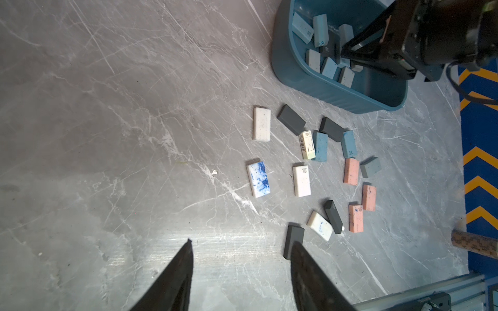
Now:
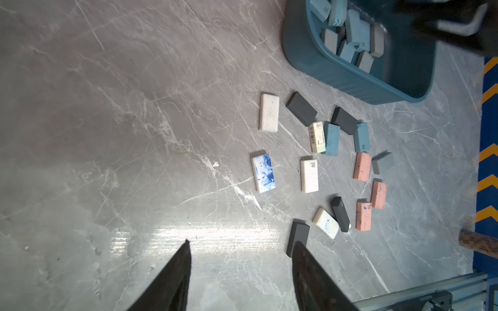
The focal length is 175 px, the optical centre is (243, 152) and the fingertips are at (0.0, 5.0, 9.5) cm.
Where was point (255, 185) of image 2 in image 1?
[251, 190]
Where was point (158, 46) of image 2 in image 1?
[161, 69]
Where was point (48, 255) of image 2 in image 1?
[59, 261]
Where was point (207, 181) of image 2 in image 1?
[207, 188]
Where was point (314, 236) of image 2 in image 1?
[309, 239]
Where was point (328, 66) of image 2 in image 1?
[312, 82]
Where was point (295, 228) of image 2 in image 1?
[291, 231]
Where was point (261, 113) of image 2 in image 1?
[255, 125]
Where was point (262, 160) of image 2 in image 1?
[256, 167]
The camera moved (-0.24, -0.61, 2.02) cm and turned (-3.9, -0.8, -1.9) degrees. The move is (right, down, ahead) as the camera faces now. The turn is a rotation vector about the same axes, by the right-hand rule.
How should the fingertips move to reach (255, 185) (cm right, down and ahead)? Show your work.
Match in image 1: (251, 190)
Lens distortion: small
With the camera's turn undone = (251, 190) rotated by (3.9, 0.8, 1.9) degrees = (252, 178)
Disparity in y = 178 - 185 = -7 px, too small to triangulate
Depth by eye: about 23.2 cm
Right of the camera: about 1.5 cm
Down from the camera: about 4.0 cm
From the fingertips = (right, down, depth) - fingertips = (1.5, 4.0, 23.2) - (0.0, 5.0, 9.5) = (1.5, -1.0, 13.7) cm
Between the fingers? no
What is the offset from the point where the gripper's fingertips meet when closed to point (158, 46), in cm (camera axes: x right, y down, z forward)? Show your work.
Match in image 1: (161, 69)
Lens distortion: small
With the camera's turn undone = (161, 69) rotated by (3.9, 0.8, 1.9) degrees = (164, 52)
Disparity in x = 164 - 158 = 6 px, too small to triangulate
Depth by eye: about 19.0 cm
Right of the camera: about -9.3 cm
Down from the camera: about -10.9 cm
From the fingertips = (right, down, depth) - fingertips = (-9.3, -10.9, 19.0) - (0.0, 5.0, 9.5) = (-9.3, -15.9, 9.5) cm
Between the fingers? no
